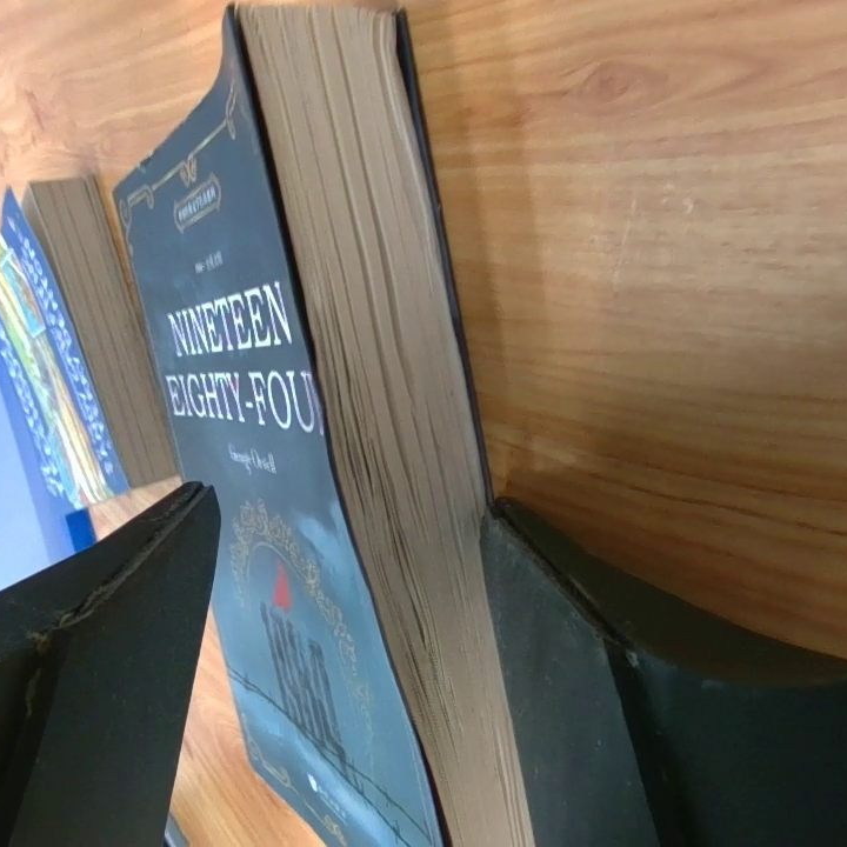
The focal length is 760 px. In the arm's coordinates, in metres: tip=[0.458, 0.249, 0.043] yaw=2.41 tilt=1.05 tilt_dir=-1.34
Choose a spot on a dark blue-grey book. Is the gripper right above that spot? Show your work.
Dark blue-grey book: pixel (328, 731)
Where the gripper would land: (348, 507)
Error right in the picture ≈ -0.017 m
Error up in the picture ≈ -0.072 m
Picture right, in the arm's axes = (cos(yaw), sin(yaw)) = (cos(2.41), sin(2.41)) = (-0.744, 0.668)
Picture up, in the arm's axes = (-sin(yaw), cos(yaw)) = (-0.668, -0.744)
Move = error right × picture right + error up × picture up = -0.017 × (-0.744, 0.668) + (-0.072) × (-0.668, -0.744) = (0.061, 0.042) m
Goal = tip + move = (0.458, 0.249) + (0.061, 0.042) = (0.519, 0.291) m
Distance to move = √(0.061² + 0.042²) = 0.074 m
Lined up (within 0.02 m)? 0.074 ≥ 0.02, so no
